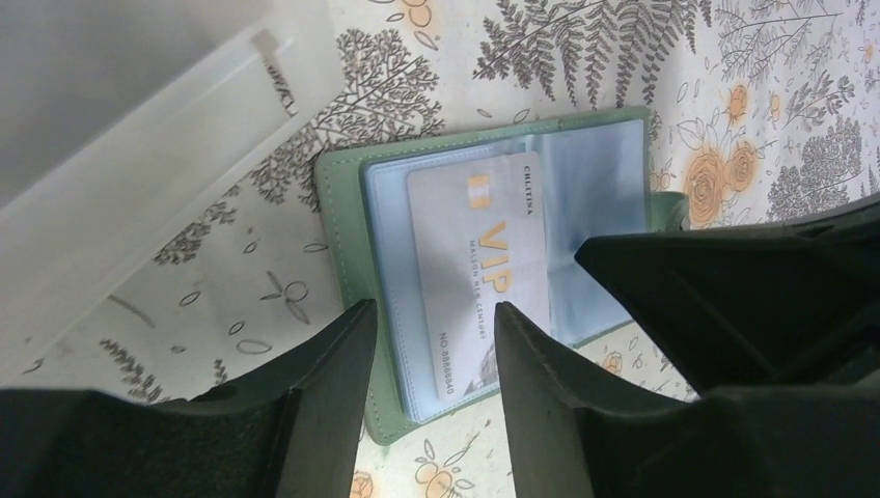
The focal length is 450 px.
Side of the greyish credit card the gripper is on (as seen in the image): left
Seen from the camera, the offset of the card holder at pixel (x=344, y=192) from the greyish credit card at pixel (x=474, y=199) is 4.3 cm left, 0.0 cm up and 1.7 cm back.
